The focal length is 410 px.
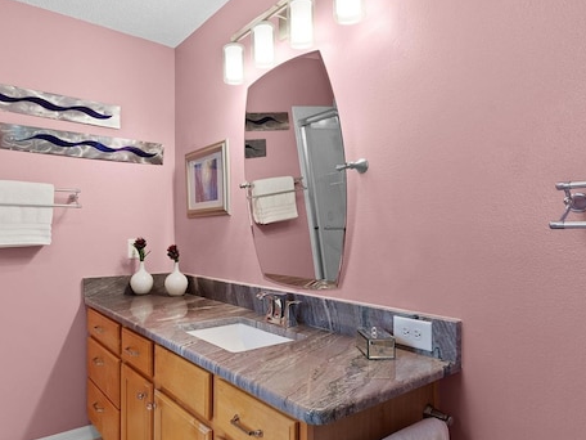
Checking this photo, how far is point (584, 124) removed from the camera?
39.6 inches

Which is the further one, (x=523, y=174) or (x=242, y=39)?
(x=242, y=39)

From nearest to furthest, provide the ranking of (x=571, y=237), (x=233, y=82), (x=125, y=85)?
(x=571, y=237)
(x=233, y=82)
(x=125, y=85)

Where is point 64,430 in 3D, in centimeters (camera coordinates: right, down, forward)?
(-130, 120, 217)

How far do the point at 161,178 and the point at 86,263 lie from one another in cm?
70

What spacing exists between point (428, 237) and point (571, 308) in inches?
16.0

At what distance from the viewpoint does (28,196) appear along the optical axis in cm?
203

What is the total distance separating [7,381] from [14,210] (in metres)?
0.92

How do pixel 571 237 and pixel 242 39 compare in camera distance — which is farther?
pixel 242 39

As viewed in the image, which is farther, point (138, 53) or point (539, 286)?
point (138, 53)

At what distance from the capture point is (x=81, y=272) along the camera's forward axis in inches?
89.3

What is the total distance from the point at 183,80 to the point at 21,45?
0.89 m

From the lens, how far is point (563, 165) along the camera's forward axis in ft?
3.39

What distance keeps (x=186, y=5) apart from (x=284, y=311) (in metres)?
1.74

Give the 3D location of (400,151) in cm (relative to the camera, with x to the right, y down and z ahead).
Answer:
(35, -22, 138)

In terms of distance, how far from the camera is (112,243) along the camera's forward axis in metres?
2.38

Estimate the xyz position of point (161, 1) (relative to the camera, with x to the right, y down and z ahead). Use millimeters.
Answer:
(-712, -1165, 2196)

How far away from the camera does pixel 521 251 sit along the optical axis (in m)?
1.09

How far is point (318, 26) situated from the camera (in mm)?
1680

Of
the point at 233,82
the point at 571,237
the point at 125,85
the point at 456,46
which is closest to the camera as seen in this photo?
the point at 571,237

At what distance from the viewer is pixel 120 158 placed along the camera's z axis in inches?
95.7

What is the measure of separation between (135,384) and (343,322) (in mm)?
907

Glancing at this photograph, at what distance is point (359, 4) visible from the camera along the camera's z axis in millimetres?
1445
